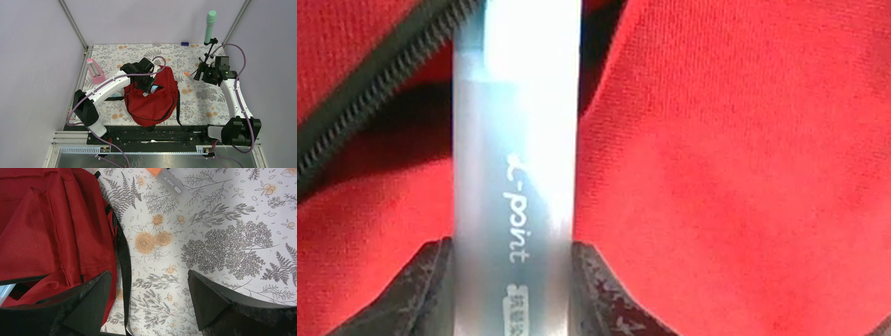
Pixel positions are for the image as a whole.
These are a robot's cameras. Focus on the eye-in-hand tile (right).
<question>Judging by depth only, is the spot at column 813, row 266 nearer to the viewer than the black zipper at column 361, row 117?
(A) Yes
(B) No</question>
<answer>B</answer>
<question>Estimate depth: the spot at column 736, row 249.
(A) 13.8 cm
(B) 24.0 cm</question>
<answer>B</answer>
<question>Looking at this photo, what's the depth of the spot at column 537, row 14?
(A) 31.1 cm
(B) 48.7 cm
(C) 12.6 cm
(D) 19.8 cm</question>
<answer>C</answer>
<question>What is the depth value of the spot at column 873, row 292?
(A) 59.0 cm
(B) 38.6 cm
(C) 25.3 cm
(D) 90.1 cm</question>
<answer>C</answer>
